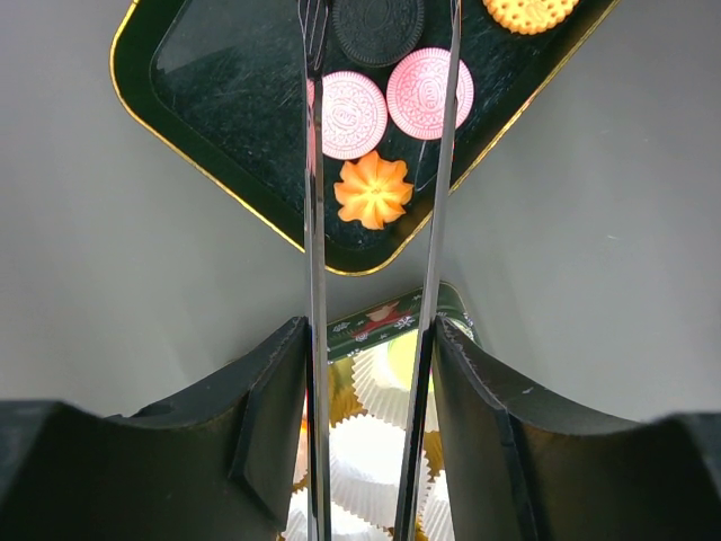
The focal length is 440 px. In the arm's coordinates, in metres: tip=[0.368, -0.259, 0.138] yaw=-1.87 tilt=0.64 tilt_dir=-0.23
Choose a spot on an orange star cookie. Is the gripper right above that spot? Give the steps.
Orange star cookie: pixel (372, 192)
Spot straight below the gripper: (380, 266)
Error right in the picture ≈ -0.005 m
Error up in the picture ≈ 0.040 m
Picture right, in the arm's axes = (cos(yaw), sin(yaw)) = (cos(-1.87), sin(-1.87)) = (-0.295, -0.956)
Picture up, in the arm's axes = (-sin(yaw), cos(yaw)) = (0.956, -0.295)
Move = error right · picture right + error up · picture up = -0.005 · (-0.295, -0.956) + 0.040 · (0.956, -0.295) = (0.040, -0.007) m
Target = tip + move = (0.368, -0.259) + (0.040, -0.007) = (0.408, -0.266) m
Length of the move = √(0.040² + (-0.007)²) = 0.041 m
Lined up (within 0.02 m)? 0.041 ≥ 0.02, so no
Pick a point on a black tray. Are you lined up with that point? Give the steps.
Black tray: pixel (206, 70)
Spot straight below the gripper: (380, 266)
Error right in the picture ≈ -0.095 m
Error up in the picture ≈ 0.106 m
Picture right, in the arm's axes = (cos(yaw), sin(yaw)) = (cos(-1.87), sin(-1.87)) = (-0.295, -0.956)
Picture up, in the arm's axes = (-sin(yaw), cos(yaw)) = (0.956, -0.295)
Move = error right · picture right + error up · picture up = -0.095 · (-0.295, -0.956) + 0.106 · (0.956, -0.295) = (0.129, 0.060) m
Target = tip + move = (0.368, -0.259) + (0.129, 0.060) = (0.497, -0.199) m
Length of the move = √(0.129² + 0.060²) = 0.142 m
Lined up (within 0.02 m)? 0.142 ≥ 0.02, so no
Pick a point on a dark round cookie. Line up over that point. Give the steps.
Dark round cookie: pixel (376, 30)
Spot straight below the gripper: (380, 266)
Error right in the picture ≈ -0.001 m
Error up in the picture ≈ 0.120 m
Picture right, in the arm's axes = (cos(yaw), sin(yaw)) = (cos(-1.87), sin(-1.87)) = (-0.295, -0.956)
Picture up, in the arm's axes = (-sin(yaw), cos(yaw)) = (0.956, -0.295)
Move = error right · picture right + error up · picture up = -0.001 · (-0.295, -0.956) + 0.120 · (0.956, -0.295) = (0.115, -0.034) m
Target = tip + move = (0.368, -0.259) + (0.115, -0.034) = (0.483, -0.293) m
Length of the move = √(0.115² + (-0.034)²) = 0.120 m
Lined up to begin with (within 0.02 m)? 0.120 ≥ 0.02, so no
